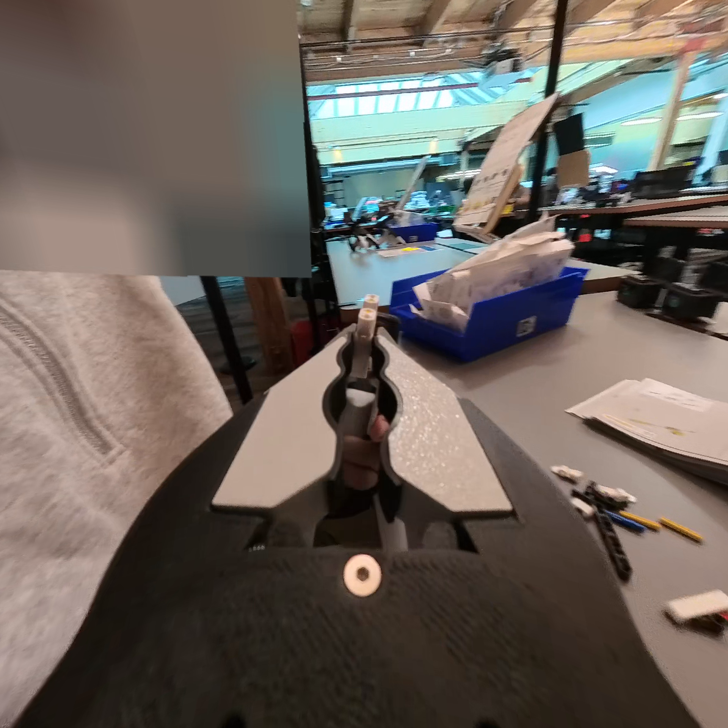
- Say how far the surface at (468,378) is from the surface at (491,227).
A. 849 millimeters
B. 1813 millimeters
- A.
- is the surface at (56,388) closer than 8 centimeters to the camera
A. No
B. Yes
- A.
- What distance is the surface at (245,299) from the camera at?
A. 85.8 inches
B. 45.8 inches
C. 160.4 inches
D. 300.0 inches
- C.
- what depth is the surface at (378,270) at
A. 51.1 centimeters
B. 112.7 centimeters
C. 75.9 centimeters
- B.
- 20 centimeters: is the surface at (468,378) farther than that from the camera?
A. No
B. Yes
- B.
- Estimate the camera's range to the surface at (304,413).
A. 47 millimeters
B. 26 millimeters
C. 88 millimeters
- C.
